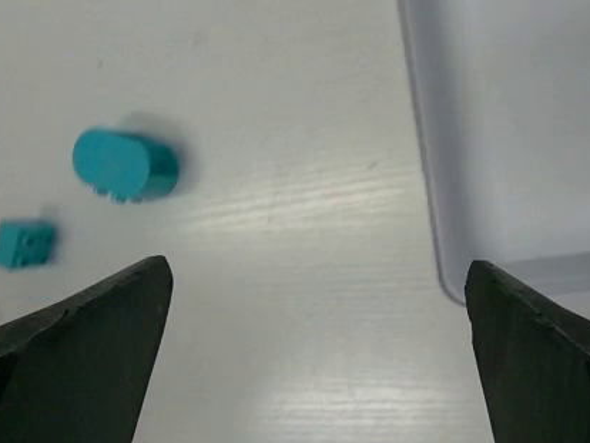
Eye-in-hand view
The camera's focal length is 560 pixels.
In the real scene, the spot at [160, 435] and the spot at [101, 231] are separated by 15 centimeters, point to point.
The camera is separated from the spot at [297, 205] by 35 centimeters.
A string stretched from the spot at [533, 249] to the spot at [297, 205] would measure 14 centimeters.
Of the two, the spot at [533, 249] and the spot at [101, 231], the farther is the spot at [101, 231].
